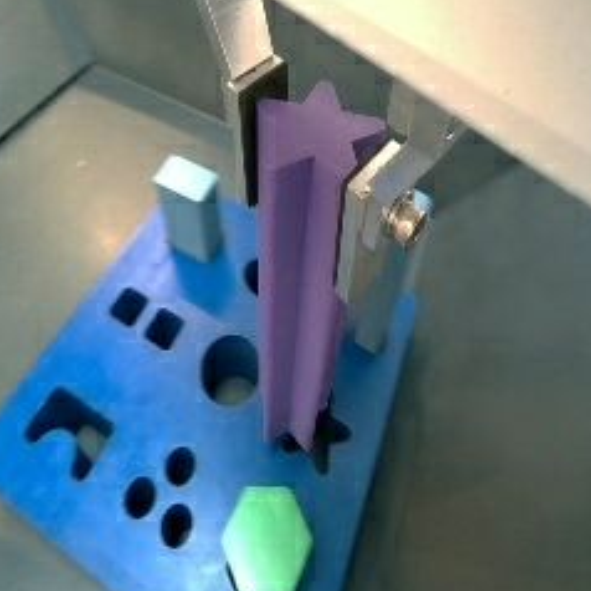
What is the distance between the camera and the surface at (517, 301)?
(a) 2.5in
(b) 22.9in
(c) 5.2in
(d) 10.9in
d
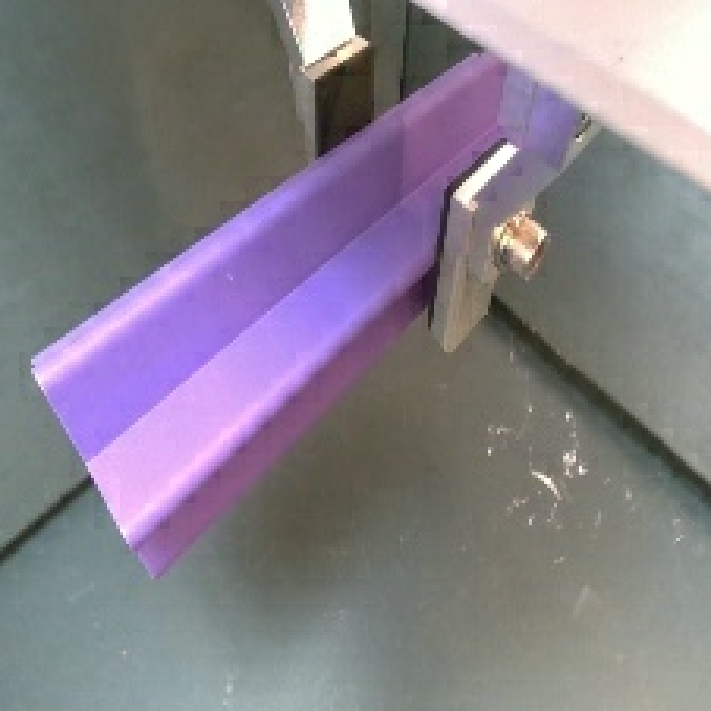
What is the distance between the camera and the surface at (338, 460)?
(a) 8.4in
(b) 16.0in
a
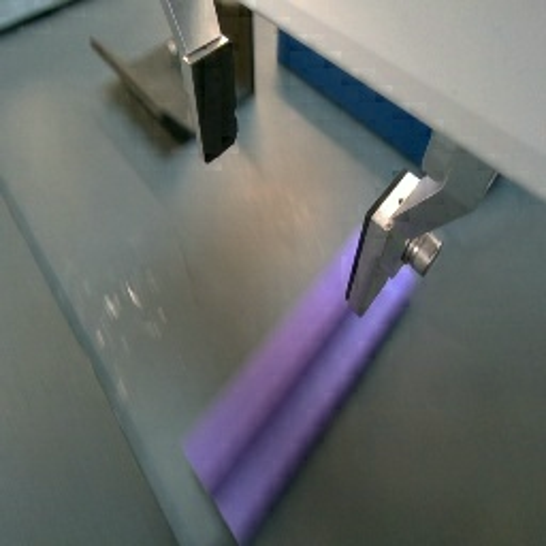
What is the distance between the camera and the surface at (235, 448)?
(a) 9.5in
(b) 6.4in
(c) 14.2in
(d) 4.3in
b
